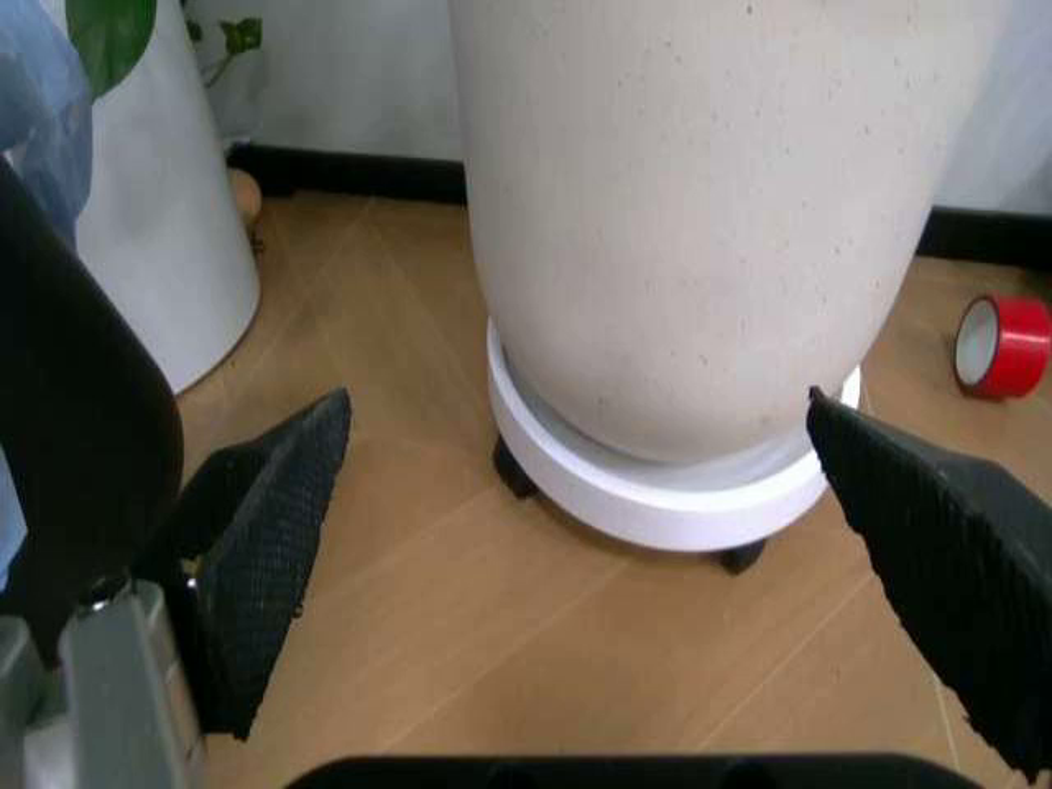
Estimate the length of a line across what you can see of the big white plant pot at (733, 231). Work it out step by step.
Actual span ≈ 33.1 cm
Opposite edges: (472, 231), (919, 231)
Apparent span = 919 - 472 = 447 px
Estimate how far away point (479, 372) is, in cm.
71.9
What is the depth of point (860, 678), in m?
0.47
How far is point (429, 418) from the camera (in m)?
0.68
